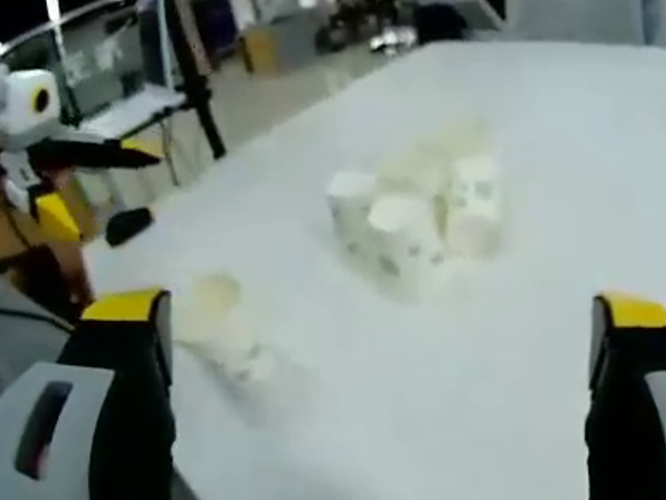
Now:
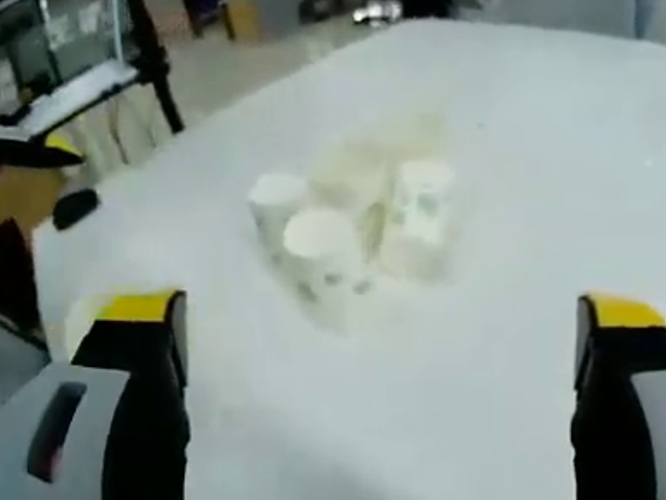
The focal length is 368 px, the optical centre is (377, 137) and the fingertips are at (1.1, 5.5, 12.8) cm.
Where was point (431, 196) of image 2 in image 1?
[486, 182]
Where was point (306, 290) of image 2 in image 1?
[387, 264]
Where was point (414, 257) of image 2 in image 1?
[476, 236]
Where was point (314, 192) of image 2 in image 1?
[384, 186]
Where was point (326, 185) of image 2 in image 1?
[396, 179]
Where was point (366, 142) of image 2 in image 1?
[422, 144]
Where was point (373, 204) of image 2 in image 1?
[435, 195]
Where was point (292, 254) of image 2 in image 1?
[377, 230]
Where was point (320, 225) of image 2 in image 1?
[398, 207]
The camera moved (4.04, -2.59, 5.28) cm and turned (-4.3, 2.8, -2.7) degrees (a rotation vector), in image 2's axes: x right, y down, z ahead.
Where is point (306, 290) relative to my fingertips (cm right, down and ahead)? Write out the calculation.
Same point in image 1: (387, 264)
Lens distortion: too large to triangulate
Depth: about 24.1 cm
Right of the camera: about -5.0 cm
Down from the camera: about 10.9 cm
From the fingertips = (right, down, depth) - fingertips = (-5.0, 10.9, 24.1) - (1.1, 5.5, 12.8) = (-6.1, 5.4, 11.3) cm
Between the fingers? no
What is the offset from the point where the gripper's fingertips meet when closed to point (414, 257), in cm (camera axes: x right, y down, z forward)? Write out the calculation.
Same point in image 1: (476, 236)
Lens distortion: small
With the camera's turn undone = (476, 236) rotated by (4.3, -2.8, 2.7) degrees = (451, 210)
Shift in y = 210 - 257 = -47 px
Pixels from centre = 210 - 137 = 73 px
Depth = (focal length * move down - pixels from centre * move ahead) / shift = (368 * (-2.59) - 73 * 5.28) / (-47) = (-953.12 - 385.44) / (-47) = -1338.56 / (-47) = 28.5 cm
Right of the camera: about 3.0 cm
Down from the camera: about 9.7 cm
From the fingertips = (right, down, depth) - fingertips = (3.0, 9.7, 28.5) - (1.1, 5.5, 12.8) = (1.9, 4.2, 15.7) cm
Between the fingers? no
